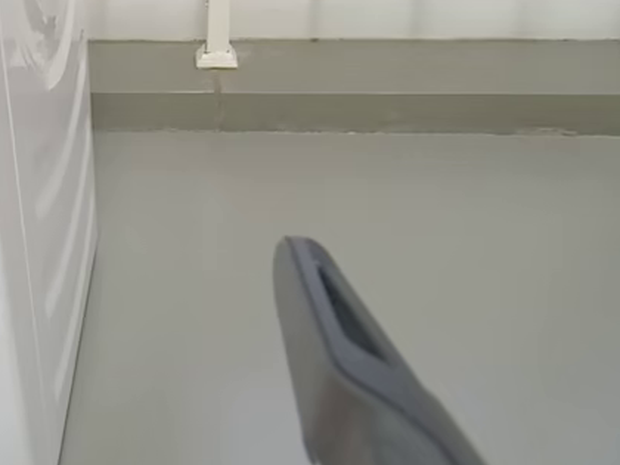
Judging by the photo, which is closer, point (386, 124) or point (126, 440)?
point (126, 440)

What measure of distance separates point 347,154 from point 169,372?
1.570 feet

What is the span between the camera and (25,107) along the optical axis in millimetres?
423

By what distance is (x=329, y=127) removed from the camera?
1132 mm

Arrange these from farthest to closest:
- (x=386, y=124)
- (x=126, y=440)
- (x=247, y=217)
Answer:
(x=386, y=124), (x=247, y=217), (x=126, y=440)

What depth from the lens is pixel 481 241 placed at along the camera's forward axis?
0.937m

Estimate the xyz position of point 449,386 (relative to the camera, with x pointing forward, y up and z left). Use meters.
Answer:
(0.744, -0.139, -0.121)

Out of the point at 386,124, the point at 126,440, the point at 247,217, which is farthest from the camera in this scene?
the point at 386,124

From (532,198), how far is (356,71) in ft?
1.078

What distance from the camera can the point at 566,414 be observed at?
2.415 feet

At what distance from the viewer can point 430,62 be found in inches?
48.32

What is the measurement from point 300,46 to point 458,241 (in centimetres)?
48.2

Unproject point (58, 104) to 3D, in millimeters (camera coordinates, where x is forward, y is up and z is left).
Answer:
(539, 99, 194)

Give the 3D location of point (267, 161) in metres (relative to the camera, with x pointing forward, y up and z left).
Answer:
(1.031, 0.098, 0.057)

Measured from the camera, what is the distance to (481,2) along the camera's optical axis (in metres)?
1.298

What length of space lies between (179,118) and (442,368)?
21.41 inches

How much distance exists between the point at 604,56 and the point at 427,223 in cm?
54.2

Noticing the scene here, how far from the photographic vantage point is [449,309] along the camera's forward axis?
83.5 cm

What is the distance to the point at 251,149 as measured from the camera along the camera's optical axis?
105.3cm

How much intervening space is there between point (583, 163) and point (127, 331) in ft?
2.256

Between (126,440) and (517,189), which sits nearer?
(126,440)

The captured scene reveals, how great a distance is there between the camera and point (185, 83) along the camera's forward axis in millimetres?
1088

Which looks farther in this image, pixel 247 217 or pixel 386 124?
pixel 386 124
